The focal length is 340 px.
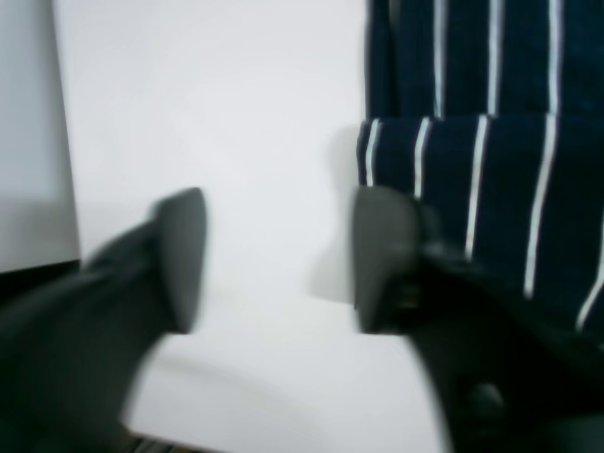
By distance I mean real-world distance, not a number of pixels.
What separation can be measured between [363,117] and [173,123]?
151 millimetres

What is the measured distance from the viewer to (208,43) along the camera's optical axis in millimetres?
249

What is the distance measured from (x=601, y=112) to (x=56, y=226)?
59.9 cm

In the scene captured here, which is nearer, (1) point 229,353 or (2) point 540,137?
(2) point 540,137

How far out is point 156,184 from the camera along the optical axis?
27.7 cm

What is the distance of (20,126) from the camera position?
43.2cm

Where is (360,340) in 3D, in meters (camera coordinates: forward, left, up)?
(0.218, -0.037, -0.072)

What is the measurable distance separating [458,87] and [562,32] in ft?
0.163

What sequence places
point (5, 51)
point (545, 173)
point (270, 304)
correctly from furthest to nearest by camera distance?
point (5, 51) → point (270, 304) → point (545, 173)

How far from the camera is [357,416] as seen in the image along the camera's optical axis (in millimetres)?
223

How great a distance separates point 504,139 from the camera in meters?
0.180

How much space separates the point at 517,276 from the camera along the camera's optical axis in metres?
0.181

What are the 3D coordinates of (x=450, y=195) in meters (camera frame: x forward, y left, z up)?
(0.190, -0.081, 0.017)

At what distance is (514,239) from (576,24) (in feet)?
0.349

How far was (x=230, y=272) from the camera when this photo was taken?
0.253 meters

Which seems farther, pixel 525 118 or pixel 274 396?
pixel 274 396

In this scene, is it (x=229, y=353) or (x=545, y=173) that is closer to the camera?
(x=545, y=173)

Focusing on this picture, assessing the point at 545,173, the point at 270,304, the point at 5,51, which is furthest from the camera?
the point at 5,51

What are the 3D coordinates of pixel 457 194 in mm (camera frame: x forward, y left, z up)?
(189, -84, 17)

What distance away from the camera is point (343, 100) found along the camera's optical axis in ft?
0.694

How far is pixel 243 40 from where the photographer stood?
0.776 ft

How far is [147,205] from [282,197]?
127 millimetres

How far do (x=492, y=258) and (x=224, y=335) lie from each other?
0.622 ft
